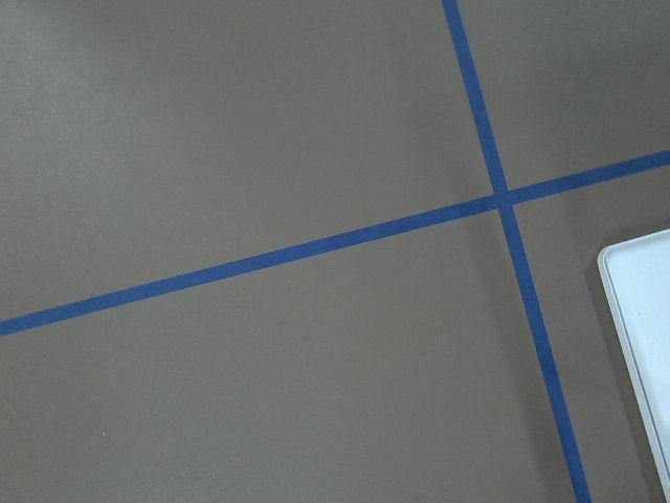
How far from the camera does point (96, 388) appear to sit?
1.110 ft

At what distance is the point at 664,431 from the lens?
0.320 m

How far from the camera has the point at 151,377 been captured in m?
0.337

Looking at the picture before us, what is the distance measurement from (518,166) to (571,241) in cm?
6.2

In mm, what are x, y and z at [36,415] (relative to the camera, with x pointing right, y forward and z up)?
(-209, 339, -113)

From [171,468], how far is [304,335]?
12.9 cm

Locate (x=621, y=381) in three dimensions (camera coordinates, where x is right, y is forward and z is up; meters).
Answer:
(0.192, 0.326, -0.086)

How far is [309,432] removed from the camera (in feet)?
1.089

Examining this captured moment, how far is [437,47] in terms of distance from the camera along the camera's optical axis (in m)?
0.339

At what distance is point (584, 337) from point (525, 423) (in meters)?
0.070

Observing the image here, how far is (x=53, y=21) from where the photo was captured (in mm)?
349

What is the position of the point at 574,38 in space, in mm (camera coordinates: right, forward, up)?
(165, 335, 149)

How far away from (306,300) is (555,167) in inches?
7.61

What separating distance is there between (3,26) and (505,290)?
0.404 m

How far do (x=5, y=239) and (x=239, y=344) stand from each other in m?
0.183

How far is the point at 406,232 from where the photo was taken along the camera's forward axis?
0.335 meters

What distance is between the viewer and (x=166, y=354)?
338 mm

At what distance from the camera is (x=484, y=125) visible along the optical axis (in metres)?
0.335
